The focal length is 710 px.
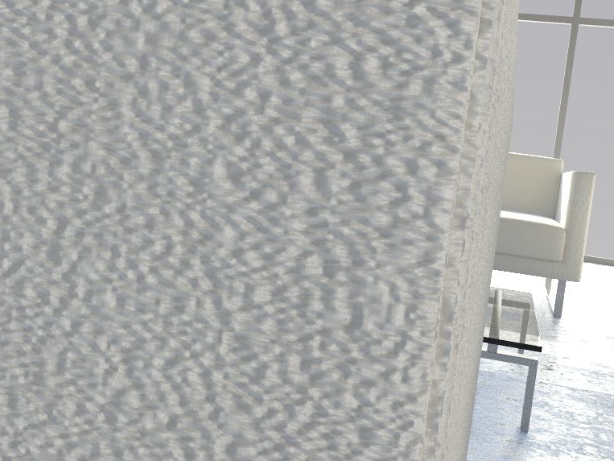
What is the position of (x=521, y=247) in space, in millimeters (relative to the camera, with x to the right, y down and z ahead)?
(858, 66, 2827)

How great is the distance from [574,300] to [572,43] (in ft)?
8.32

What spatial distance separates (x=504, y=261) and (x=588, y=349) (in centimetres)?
62

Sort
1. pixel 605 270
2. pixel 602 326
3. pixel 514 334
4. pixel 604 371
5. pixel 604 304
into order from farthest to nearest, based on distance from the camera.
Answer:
1. pixel 605 270
2. pixel 604 304
3. pixel 602 326
4. pixel 604 371
5. pixel 514 334

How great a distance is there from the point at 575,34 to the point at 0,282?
5.49 metres

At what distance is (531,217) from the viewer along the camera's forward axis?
2.94m

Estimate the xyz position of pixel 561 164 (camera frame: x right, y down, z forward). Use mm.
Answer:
(1212, -312, 3341)

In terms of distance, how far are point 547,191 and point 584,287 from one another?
77 centimetres

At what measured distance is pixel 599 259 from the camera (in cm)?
514

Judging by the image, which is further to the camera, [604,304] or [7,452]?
[604,304]

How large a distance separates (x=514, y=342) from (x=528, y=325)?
0.21 metres

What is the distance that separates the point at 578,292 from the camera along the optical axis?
361 centimetres

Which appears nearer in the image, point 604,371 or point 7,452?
point 7,452

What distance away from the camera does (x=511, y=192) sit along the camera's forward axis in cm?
340

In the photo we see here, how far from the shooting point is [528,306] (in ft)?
6.16

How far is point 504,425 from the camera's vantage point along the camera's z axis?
1.50 meters

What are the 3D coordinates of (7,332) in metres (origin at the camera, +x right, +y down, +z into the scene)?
(-0.08, 0.03, 0.19)

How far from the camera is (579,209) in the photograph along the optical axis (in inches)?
109

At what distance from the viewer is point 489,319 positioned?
164cm

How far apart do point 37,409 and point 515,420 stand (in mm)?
1504

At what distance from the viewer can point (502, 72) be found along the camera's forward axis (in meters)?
0.20

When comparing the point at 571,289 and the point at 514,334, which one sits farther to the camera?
the point at 571,289

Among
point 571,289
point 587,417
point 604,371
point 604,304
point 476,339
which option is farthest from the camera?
point 571,289
